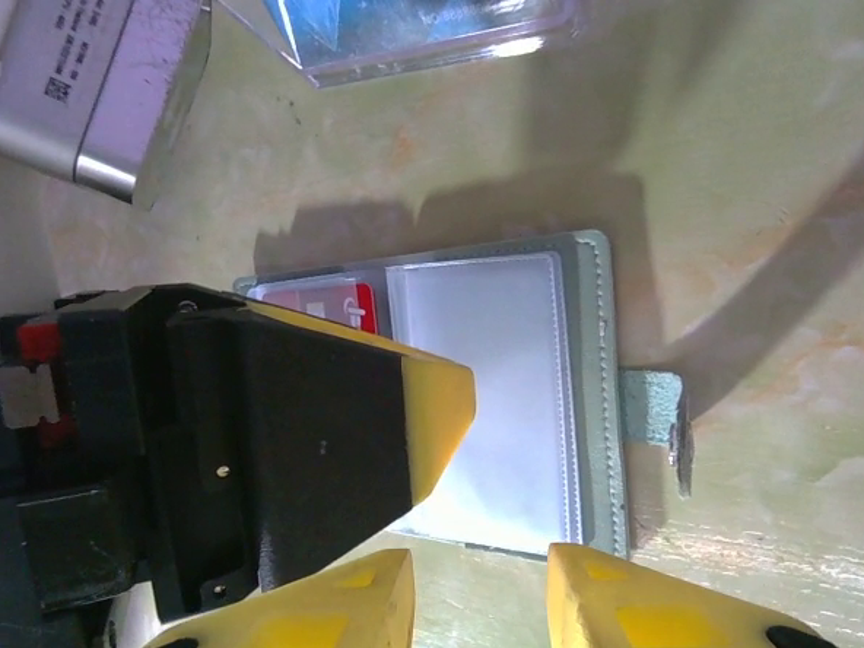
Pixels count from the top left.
<question>Compute the x-y correction (gripper frame, no approach) needed to point the gripper at the labelled grey-white box at x=85, y=73. [cm] Roughly is fine.</question>
<answer>7cm to the left, 7cm up</answer>
<question>Along the approach direction, how far must the gripper still advance to reach the labelled grey-white box at x=85, y=73? [cm] Roughly is fine.</question>
<answer>approx. 4cm</answer>
